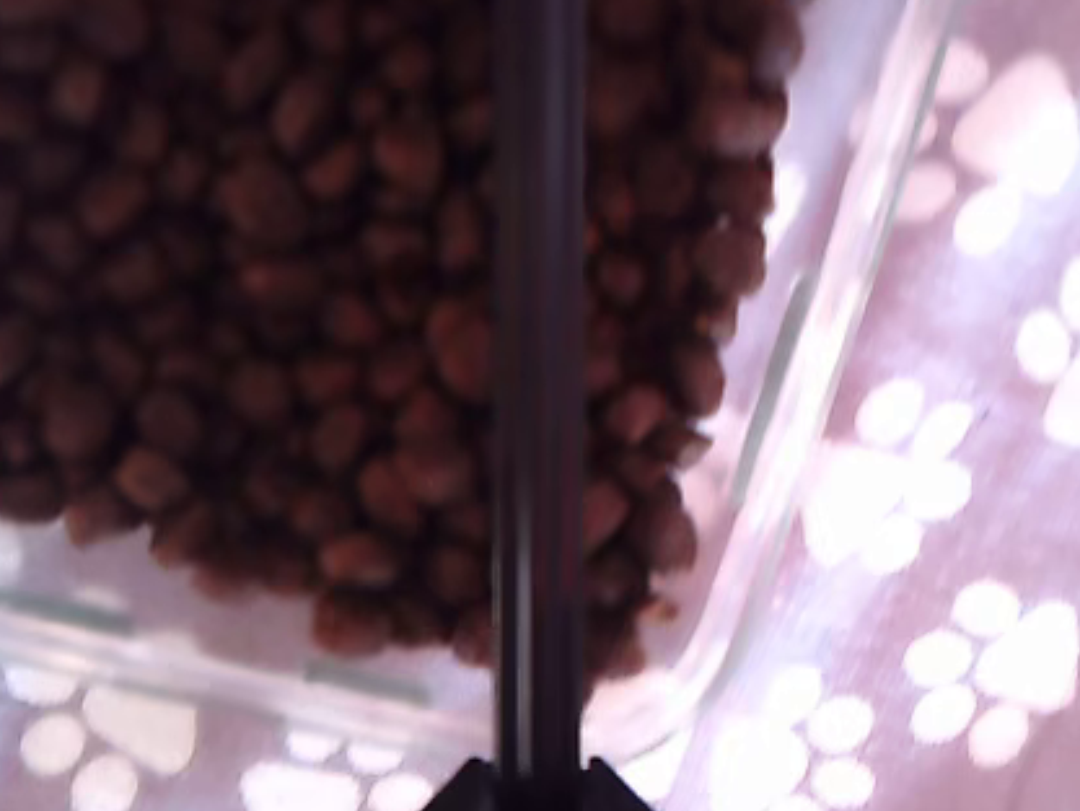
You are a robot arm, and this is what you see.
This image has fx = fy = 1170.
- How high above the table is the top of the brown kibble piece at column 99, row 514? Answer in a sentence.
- Its top is 42 mm up.
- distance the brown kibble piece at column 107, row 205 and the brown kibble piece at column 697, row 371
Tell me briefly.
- roughly 74 mm
